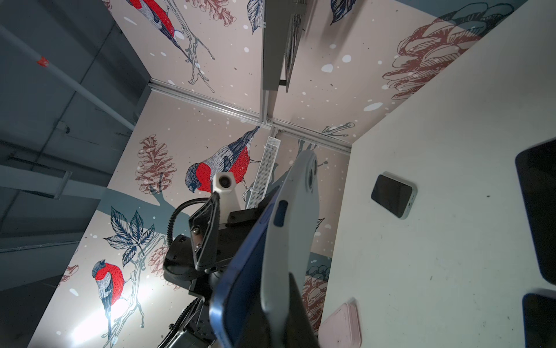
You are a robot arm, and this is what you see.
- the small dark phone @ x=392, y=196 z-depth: 18.9 inches
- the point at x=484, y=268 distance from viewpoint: 10.5 inches
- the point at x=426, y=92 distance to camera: 18.8 inches
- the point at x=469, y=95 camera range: 14.2 inches
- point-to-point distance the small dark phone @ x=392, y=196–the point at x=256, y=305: 19.8 inches
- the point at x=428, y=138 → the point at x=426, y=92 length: 5.0 inches
